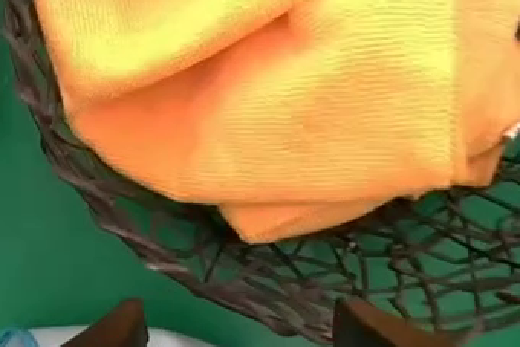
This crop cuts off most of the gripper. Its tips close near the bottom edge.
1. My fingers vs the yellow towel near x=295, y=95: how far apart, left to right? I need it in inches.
1.2 to the right
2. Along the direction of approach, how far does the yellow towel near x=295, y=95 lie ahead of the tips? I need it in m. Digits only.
0.109
